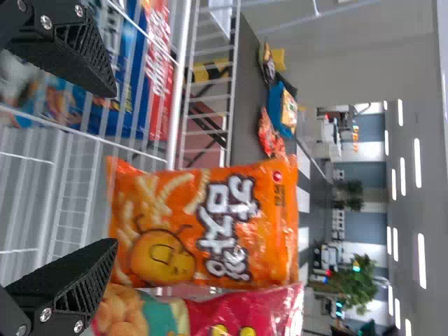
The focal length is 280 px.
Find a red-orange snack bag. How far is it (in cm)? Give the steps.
Pixel: (217, 227)
Edge pixels: (110, 223), (297, 221)
Apparent size = √((297 - 110)² + (223 - 221)²) = 187 px
Actual size ≈ 21.0 cm
Depth = focal length × actual size / apparent size = 280 × 21.0 / 187 = 31.4 cm
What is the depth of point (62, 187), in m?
0.53
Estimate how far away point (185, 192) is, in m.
0.30
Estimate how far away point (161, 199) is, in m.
0.30
